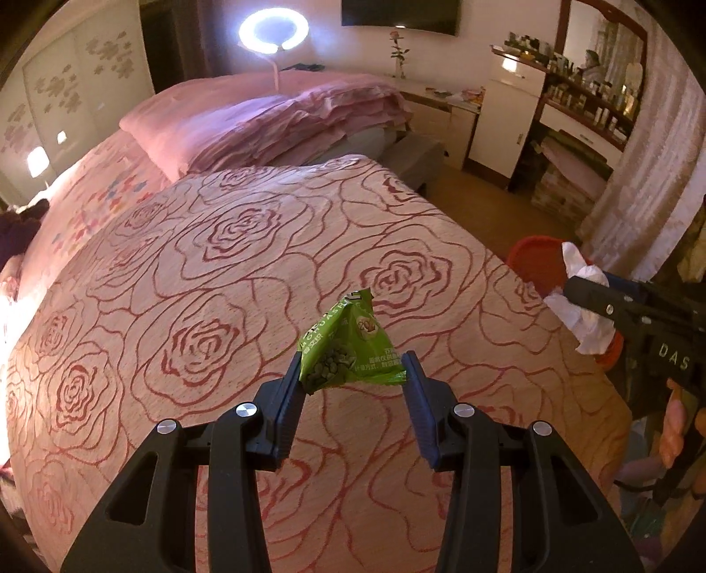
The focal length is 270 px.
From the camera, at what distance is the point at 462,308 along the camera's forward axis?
191mm

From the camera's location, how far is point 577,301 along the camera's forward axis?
128mm

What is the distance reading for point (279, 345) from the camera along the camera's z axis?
0.171 m

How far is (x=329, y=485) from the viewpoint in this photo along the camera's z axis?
4.81 inches

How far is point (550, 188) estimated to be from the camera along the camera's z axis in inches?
44.17

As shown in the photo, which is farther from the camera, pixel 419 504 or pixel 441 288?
pixel 441 288

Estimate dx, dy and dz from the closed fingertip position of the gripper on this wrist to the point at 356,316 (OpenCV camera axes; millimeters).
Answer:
(2, -25, -15)

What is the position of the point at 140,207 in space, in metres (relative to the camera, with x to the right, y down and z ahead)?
(-0.307, -0.125, 0.293)

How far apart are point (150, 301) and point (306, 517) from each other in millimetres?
202

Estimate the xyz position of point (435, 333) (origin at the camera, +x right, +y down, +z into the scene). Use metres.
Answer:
(0.057, 0.027, 0.179)

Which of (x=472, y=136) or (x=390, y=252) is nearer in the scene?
(x=390, y=252)

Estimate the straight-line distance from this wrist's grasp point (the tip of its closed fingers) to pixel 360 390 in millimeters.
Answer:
35

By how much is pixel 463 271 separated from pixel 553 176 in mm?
1454

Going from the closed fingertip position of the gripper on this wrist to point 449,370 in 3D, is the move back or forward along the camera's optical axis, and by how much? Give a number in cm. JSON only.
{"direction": "forward", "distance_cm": 3.3}

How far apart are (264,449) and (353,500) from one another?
91 mm

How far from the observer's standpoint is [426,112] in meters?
1.258

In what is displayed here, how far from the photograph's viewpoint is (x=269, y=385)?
0.092m

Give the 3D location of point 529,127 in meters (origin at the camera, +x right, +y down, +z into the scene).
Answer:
(0.886, -0.834, 0.955)

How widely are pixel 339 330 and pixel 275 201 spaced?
0.198m

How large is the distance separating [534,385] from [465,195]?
1323mm

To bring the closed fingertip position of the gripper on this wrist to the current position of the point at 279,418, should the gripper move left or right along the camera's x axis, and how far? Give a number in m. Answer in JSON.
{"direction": "left", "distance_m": 0.022}

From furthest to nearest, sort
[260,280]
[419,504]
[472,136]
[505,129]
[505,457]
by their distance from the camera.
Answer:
1. [472,136]
2. [505,129]
3. [260,280]
4. [419,504]
5. [505,457]

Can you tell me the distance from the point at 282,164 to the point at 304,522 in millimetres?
677

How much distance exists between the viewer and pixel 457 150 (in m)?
1.332

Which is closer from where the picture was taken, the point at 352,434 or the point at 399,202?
the point at 352,434

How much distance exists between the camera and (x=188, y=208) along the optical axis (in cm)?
28.5

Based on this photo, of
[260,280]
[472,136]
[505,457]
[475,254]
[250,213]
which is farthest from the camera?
[472,136]
